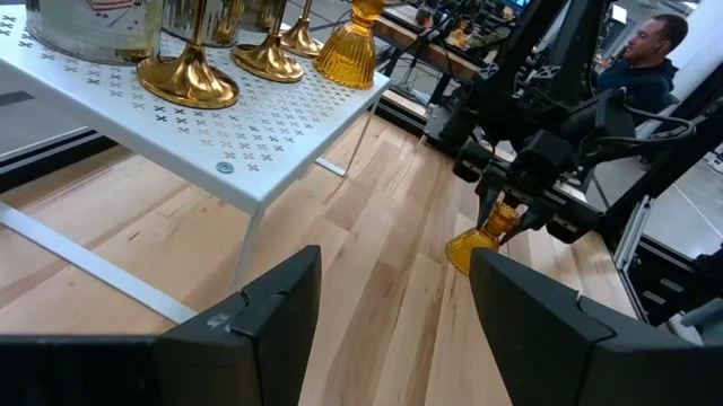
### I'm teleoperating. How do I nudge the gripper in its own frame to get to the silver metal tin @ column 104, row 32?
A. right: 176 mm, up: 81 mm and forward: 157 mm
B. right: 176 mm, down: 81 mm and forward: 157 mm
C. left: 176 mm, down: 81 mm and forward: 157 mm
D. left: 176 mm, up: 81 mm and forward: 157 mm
D. left: 176 mm, up: 81 mm and forward: 157 mm

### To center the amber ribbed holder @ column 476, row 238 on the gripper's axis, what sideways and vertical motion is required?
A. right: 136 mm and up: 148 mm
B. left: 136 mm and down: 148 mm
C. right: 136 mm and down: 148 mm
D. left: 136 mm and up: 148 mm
C. right: 136 mm and down: 148 mm

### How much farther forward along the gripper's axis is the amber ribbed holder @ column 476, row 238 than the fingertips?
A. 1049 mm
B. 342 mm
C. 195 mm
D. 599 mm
B. 342 mm

